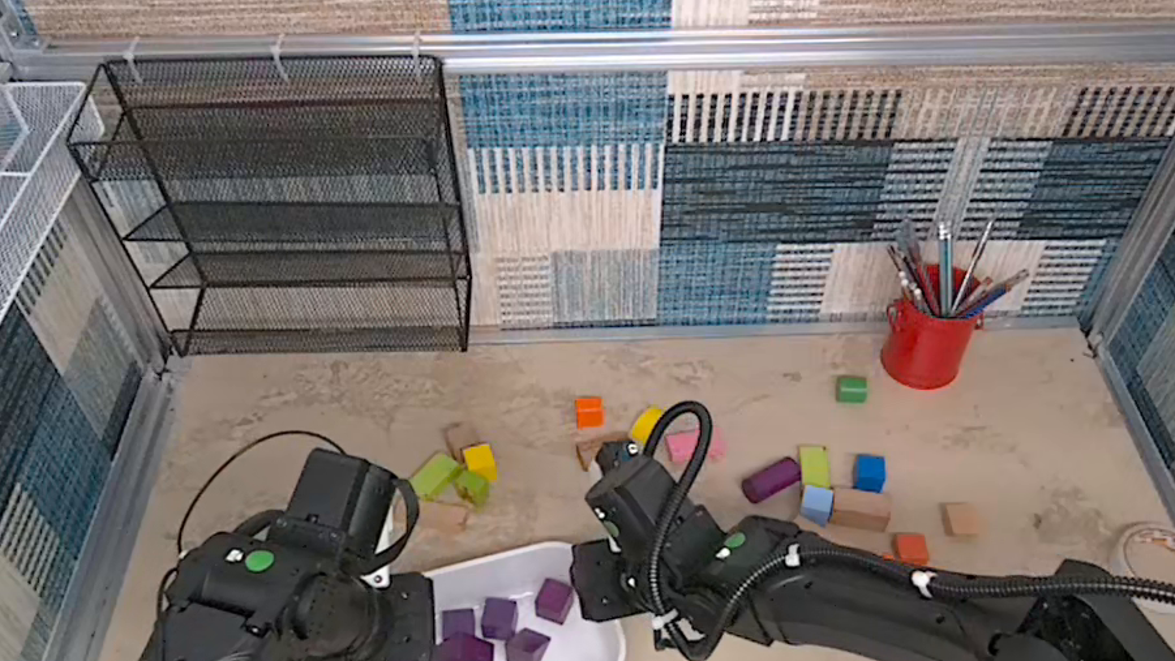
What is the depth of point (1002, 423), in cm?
114.1
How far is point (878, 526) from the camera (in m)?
1.037
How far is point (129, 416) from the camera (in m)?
1.221
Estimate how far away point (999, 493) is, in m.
1.080
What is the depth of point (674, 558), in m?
0.710
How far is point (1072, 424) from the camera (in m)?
1.140
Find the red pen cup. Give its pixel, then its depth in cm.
(925, 352), 116.8 cm
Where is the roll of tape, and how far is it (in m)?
(1152, 552), 1.023 m
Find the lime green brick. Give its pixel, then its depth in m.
(436, 473), 1.088 m
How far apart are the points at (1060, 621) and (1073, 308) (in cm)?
84.9
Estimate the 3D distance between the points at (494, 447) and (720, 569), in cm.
47.6
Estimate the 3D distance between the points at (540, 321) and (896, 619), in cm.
76.6
